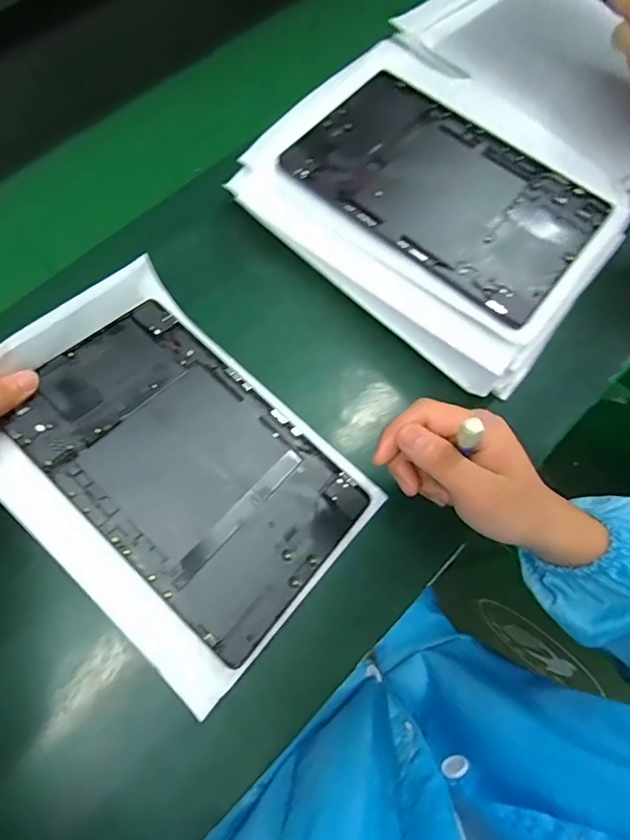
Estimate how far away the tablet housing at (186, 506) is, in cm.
34.6
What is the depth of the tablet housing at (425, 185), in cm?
40.1
